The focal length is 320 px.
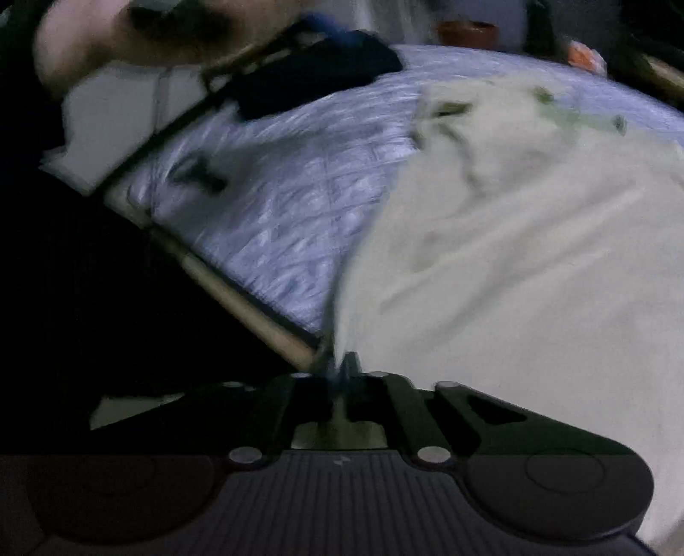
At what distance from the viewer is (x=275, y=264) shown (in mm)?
236

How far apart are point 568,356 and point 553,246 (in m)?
0.084

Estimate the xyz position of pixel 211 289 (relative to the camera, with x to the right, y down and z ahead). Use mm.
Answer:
(-104, 1, 240)

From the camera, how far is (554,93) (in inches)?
12.55

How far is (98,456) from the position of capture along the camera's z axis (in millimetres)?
44

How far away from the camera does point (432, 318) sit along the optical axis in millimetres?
160

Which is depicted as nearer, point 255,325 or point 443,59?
point 255,325

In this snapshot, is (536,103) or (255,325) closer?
(255,325)

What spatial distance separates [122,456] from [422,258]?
17.2 cm

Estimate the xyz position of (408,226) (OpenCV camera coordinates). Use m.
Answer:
(0.044, -0.040, 0.201)

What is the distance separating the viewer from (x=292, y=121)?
401mm

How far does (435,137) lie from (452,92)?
4.94 inches

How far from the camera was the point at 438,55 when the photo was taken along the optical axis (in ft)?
1.580

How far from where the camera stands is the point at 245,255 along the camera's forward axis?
0.823ft

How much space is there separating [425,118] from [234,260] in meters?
0.254

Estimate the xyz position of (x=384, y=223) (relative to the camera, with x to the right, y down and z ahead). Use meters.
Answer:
(0.028, -0.042, 0.204)

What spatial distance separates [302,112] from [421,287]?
14.48 inches

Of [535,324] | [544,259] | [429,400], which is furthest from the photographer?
[544,259]

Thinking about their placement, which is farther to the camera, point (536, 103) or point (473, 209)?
point (536, 103)

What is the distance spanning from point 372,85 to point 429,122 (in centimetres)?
20.5

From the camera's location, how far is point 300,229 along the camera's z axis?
253 mm

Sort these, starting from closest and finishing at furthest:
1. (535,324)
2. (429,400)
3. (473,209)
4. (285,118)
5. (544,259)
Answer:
1. (429,400)
2. (535,324)
3. (544,259)
4. (473,209)
5. (285,118)

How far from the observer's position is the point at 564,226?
188 mm
